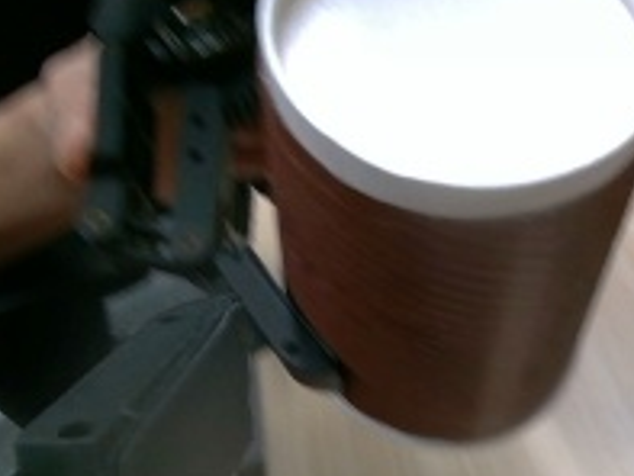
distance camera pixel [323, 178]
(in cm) 11.0
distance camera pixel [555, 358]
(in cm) 14.3
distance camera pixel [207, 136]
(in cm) 18.3
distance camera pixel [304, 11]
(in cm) 11.4
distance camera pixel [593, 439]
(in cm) 25.4
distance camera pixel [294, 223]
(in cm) 13.0
